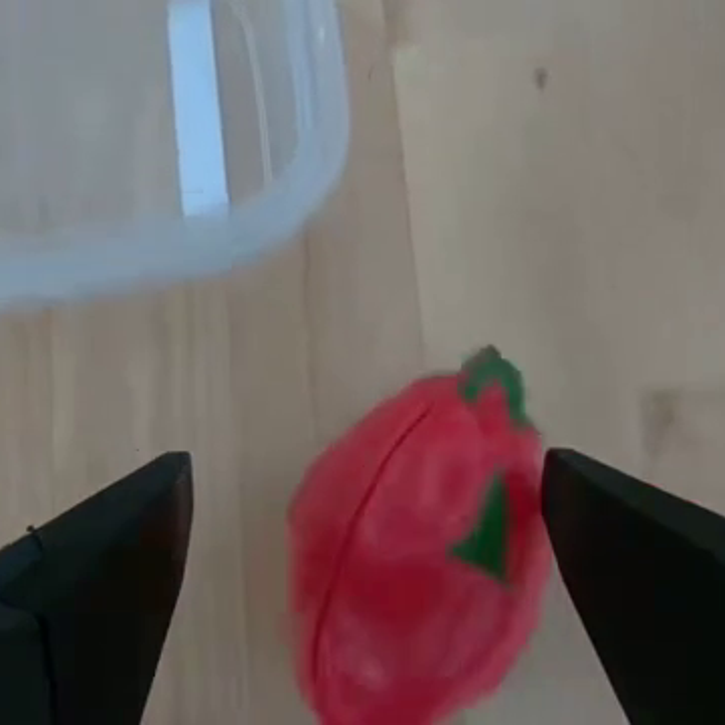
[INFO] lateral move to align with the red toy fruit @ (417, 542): 1.0 cm to the right
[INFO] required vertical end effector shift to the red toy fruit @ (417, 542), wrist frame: 1.5 cm down
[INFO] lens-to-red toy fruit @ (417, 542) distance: 11.7 cm
